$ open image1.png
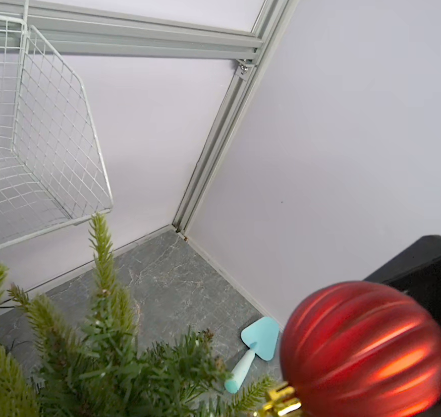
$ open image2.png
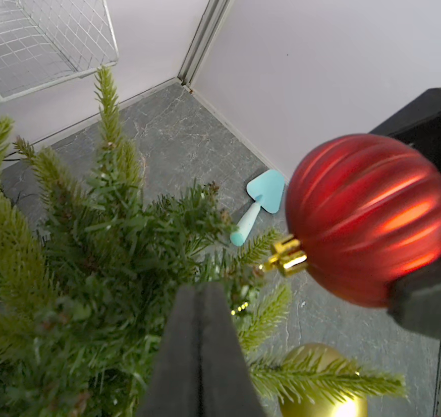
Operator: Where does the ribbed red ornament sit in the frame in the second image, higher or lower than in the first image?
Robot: higher
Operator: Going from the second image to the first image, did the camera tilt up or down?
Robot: up
